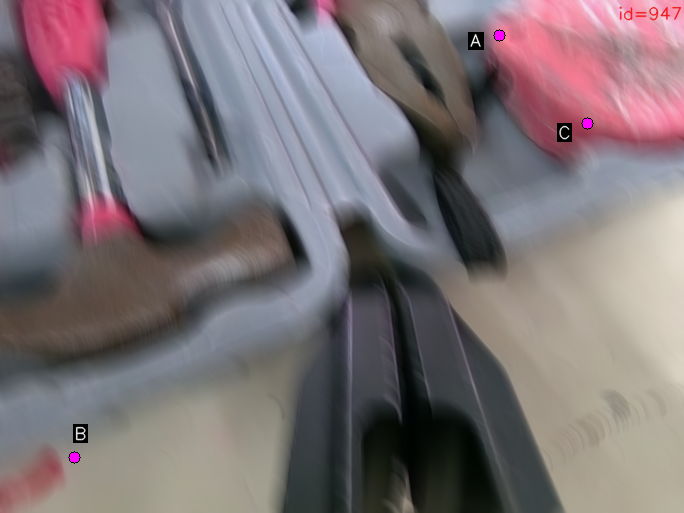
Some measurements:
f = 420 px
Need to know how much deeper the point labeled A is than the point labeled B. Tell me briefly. Close to 0.027m.
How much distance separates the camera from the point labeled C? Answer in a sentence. It's 0.099m away.
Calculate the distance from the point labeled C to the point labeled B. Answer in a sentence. My estimate is 0.138m.
